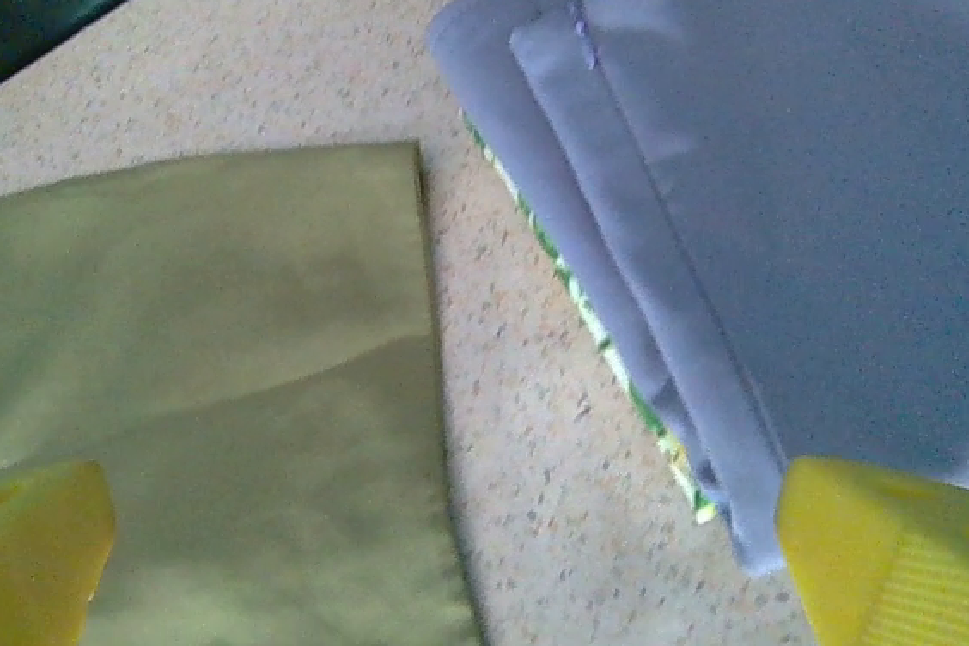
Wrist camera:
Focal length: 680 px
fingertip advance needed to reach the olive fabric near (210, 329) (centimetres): 20.8
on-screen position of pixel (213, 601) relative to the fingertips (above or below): below
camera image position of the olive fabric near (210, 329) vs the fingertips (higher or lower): higher
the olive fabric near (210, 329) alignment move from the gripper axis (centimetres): left by 11.1, down by 11.0
